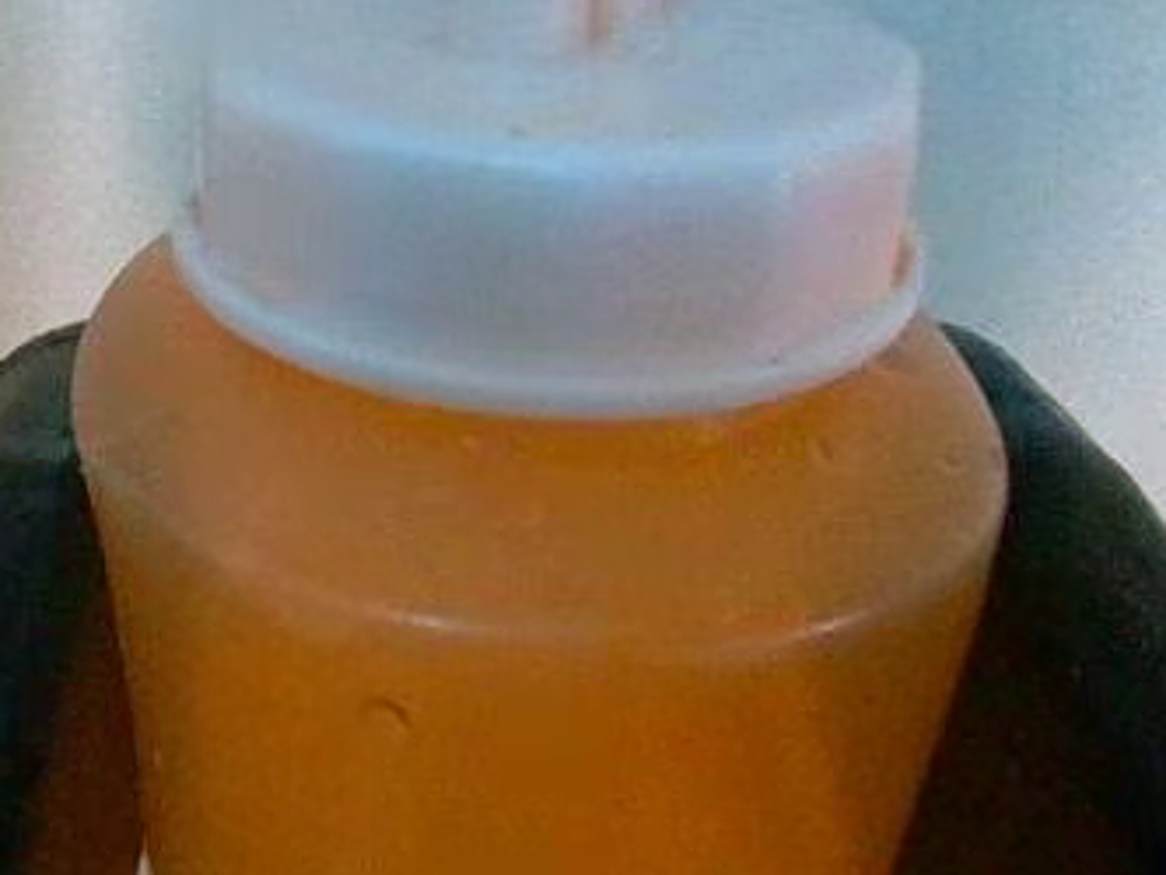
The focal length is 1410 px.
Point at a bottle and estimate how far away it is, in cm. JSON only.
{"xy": [544, 467], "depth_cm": 6.1}
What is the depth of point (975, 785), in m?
0.07
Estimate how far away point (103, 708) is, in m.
0.07
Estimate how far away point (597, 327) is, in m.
0.06
